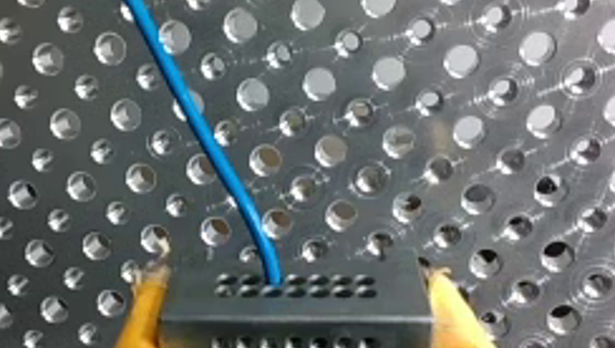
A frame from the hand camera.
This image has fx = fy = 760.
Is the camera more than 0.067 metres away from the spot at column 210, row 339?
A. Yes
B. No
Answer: A
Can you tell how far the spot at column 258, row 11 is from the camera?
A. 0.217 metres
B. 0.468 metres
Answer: A
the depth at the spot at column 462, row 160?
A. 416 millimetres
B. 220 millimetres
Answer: B
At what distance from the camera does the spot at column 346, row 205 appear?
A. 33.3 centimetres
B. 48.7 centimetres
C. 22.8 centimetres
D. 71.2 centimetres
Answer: C
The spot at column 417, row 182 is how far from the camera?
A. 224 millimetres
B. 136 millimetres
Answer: A
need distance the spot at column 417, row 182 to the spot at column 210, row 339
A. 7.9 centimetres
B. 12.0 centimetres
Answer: B
